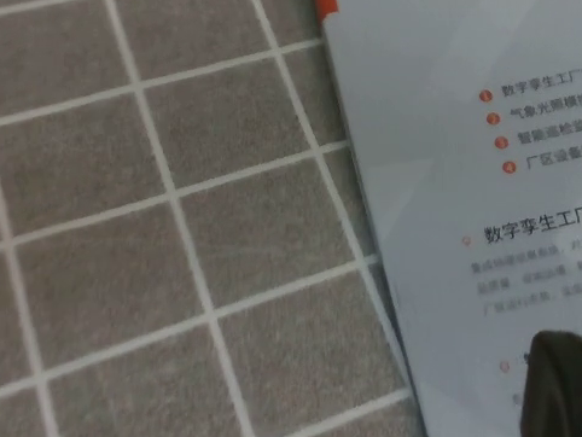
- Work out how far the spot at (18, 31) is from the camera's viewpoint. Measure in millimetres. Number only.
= 266
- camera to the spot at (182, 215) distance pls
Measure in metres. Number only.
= 0.246
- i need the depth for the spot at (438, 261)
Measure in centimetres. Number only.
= 23.8
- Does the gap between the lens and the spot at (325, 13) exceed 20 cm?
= Yes.
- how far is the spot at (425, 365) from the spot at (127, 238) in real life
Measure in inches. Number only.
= 4.1
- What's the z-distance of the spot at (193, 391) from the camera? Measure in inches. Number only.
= 8.9
